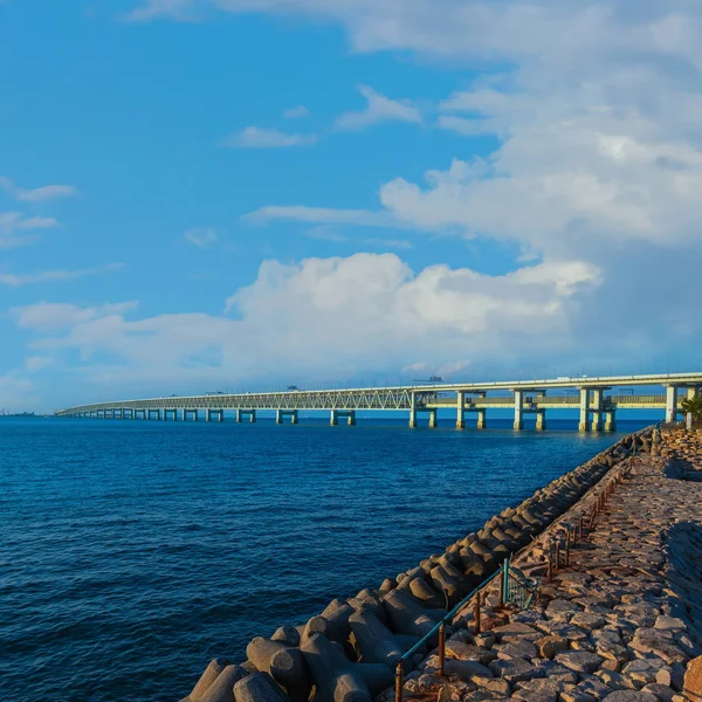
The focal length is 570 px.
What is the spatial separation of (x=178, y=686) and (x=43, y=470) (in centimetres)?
5012

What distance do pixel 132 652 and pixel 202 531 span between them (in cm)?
1286

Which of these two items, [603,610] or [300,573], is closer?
[603,610]

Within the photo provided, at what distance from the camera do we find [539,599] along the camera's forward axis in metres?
12.9

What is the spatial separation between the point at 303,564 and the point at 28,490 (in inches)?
1180

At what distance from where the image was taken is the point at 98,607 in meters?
17.9

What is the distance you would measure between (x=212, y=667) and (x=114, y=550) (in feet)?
55.3

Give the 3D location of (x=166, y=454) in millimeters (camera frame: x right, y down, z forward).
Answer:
(-24262, 13633, 74500)

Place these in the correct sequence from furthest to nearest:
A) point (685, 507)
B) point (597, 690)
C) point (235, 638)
point (685, 507), point (235, 638), point (597, 690)

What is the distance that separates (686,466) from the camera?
1630 inches

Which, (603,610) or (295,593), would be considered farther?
(295,593)

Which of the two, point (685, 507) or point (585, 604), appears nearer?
point (585, 604)

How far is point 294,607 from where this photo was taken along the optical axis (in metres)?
18.0

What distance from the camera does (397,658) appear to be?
10.9m

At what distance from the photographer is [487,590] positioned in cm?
1405

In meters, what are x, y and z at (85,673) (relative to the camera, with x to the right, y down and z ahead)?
(-6.51, 7.92, 13.91)

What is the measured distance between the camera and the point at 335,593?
19188 mm

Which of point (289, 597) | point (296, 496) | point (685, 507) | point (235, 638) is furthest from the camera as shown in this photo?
point (296, 496)

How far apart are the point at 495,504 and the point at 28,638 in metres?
27.9

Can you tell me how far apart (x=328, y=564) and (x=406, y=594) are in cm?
851

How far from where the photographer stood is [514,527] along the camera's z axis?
77.5ft

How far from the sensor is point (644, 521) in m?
20.7

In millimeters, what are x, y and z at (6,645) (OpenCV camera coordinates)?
(-9396, 8024, 15430)
